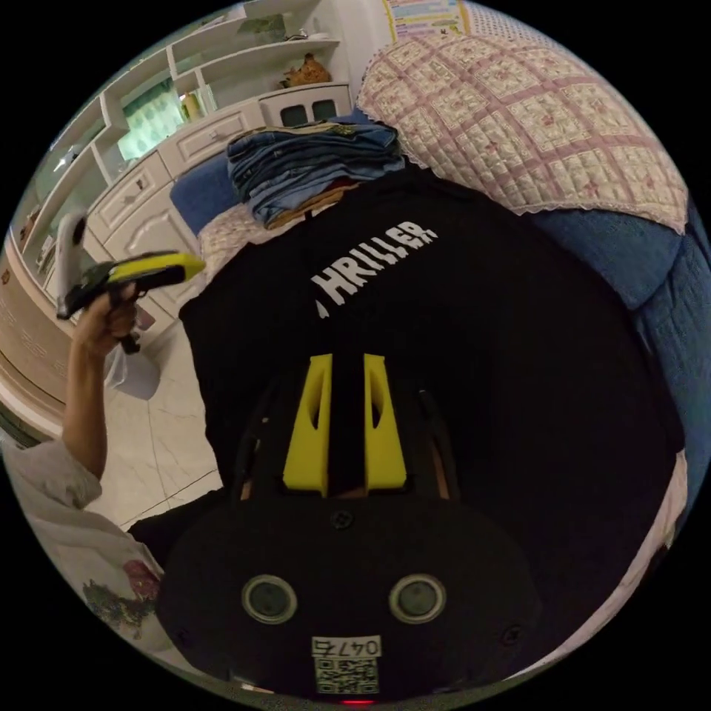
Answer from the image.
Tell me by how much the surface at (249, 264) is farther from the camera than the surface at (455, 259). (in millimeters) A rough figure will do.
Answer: 85 millimetres
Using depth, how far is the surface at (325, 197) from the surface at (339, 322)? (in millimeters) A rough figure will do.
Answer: 574 millimetres
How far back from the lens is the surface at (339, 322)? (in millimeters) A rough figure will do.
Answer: 370 millimetres
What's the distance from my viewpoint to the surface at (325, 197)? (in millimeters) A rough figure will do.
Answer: 603 millimetres
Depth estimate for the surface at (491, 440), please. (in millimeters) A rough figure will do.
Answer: 258 millimetres
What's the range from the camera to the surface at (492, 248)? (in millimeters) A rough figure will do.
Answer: 397 millimetres
